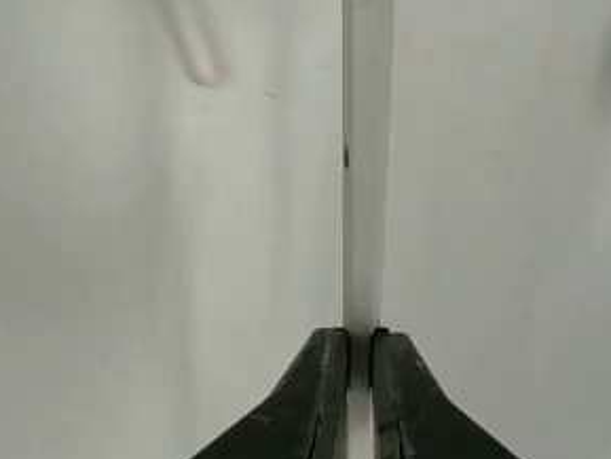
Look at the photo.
camera depth of pixel (461, 225) ... 10 inches
camera-to-pixel (311, 32) distance ... 8 inches
range to pixel (567, 189) ... 10 inches
pixel (588, 56) depth value ... 9 inches
the thin pale straight stick at (371, 45) depth (from camera) ... 9 inches
lens-to-pixel (341, 419) distance ... 4 inches
